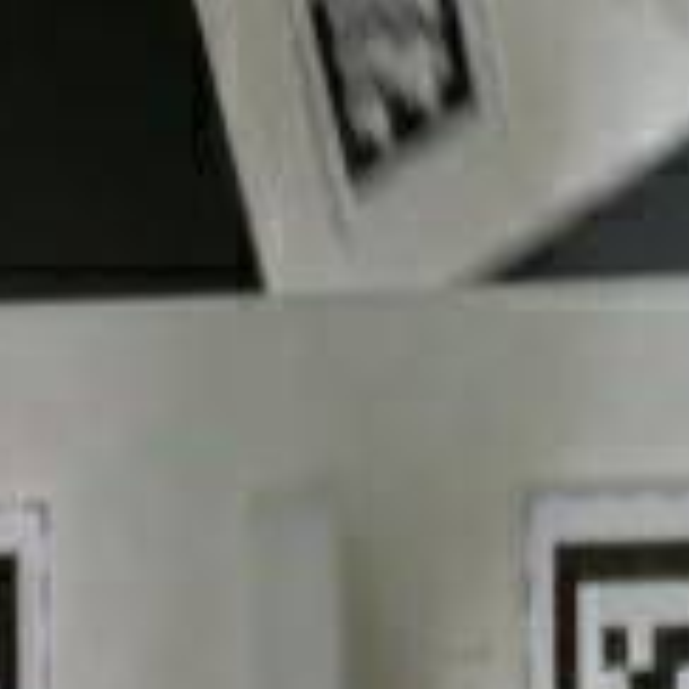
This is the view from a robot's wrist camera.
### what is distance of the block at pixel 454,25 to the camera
13.6 centimeters

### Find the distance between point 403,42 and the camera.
13.5 centimeters

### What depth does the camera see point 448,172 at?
13.9 centimeters

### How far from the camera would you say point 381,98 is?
13.6 centimeters

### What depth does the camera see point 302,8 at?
13.4 centimeters

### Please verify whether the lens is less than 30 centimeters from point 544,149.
yes

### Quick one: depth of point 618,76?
13.8 centimeters

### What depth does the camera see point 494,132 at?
13.8 centimeters

